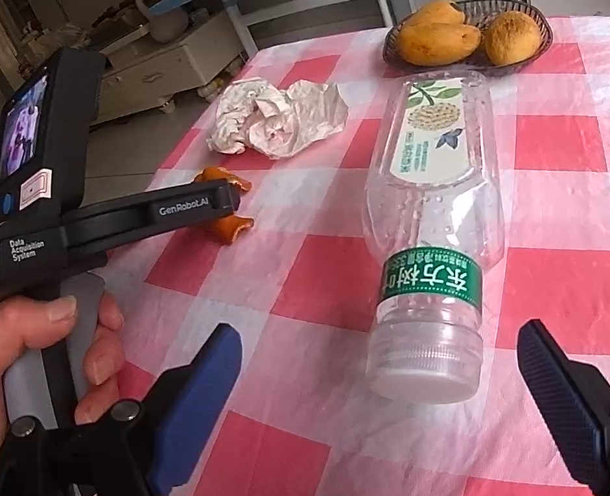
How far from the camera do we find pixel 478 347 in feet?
0.391

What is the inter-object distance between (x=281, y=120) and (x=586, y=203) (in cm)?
21.5

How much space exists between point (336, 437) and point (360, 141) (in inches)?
7.61

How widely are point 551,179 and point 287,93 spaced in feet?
0.672

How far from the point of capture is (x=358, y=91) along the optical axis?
312 millimetres

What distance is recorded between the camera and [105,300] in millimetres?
182

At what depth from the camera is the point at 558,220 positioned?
0.168m

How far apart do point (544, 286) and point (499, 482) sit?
0.087 meters

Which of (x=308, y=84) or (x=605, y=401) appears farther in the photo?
(x=308, y=84)

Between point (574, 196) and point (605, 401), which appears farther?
point (574, 196)

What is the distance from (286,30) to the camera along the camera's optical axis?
4.961ft

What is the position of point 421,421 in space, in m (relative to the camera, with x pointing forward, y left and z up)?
(0.143, -0.043, -0.069)

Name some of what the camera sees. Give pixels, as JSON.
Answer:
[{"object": "clear ribbed bottle", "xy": [432, 236]}]

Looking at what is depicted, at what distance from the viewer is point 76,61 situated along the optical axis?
150 millimetres

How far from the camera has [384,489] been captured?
0.430 ft

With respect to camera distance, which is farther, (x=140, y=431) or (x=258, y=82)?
(x=258, y=82)

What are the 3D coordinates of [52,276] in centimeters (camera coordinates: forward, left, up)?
(14.1, 10.6, -1.3)

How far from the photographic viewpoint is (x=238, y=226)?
24.7 cm
